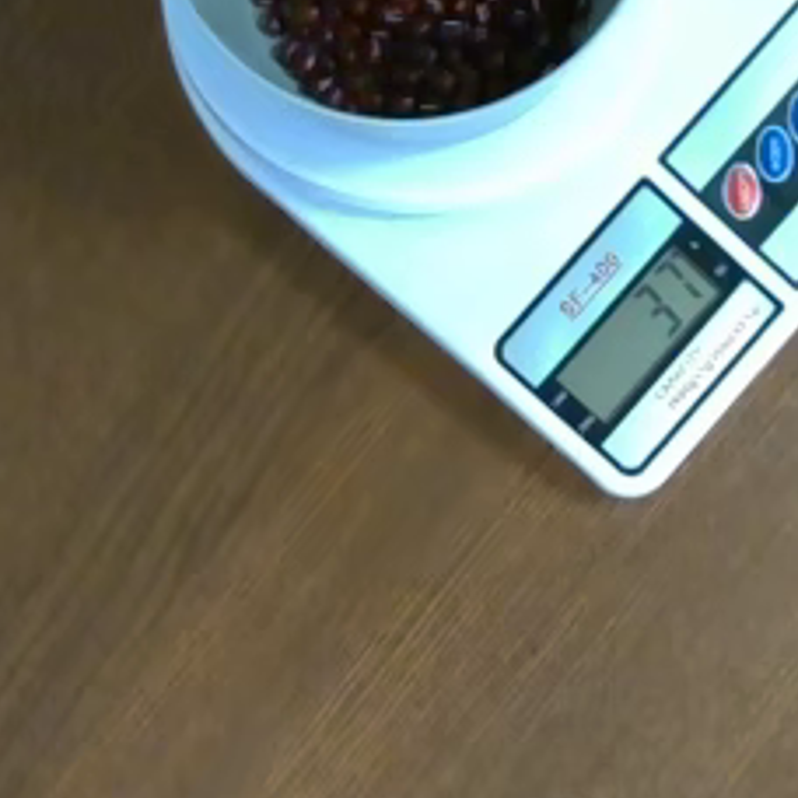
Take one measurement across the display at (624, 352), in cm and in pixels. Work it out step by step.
Real span ≈ 5.2 cm
Opposite edges: (581, 403), (697, 268)
Span in the image = √((697 - 581)² + (403 - 268)²) = 178 px
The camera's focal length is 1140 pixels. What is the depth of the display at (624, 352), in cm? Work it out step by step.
Distance from the camera = focal length × real span / span in the image = 1140 × 5.2 / 178 = 33.3 cm
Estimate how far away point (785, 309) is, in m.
0.331
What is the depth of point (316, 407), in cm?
34.7
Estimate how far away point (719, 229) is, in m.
0.329
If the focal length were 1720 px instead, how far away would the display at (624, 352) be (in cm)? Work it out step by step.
Distance from the camera = focal length × real span / span in the image = 1720 × 5.2 / 178 = 50.2 cm
